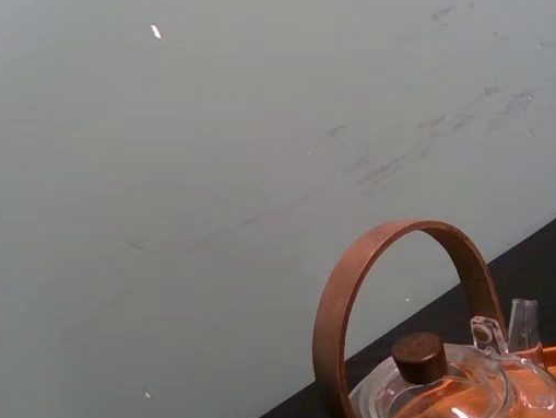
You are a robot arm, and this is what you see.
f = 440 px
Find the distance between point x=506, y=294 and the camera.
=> ~0.417 m
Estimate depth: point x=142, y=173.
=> ~0.376 m
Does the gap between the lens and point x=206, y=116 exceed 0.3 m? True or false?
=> true
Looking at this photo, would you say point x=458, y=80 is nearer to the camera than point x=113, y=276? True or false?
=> false
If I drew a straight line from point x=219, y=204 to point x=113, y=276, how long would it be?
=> ~0.115 m
